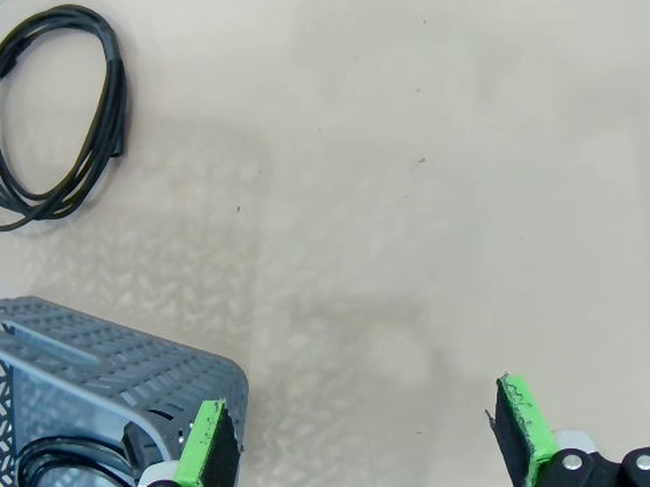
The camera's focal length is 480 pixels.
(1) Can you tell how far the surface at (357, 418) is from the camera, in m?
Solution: 0.288m
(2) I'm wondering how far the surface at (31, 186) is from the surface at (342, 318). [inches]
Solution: 10.1in
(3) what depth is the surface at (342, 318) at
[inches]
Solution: 11.3in
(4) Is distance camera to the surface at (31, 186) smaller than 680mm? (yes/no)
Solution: Yes
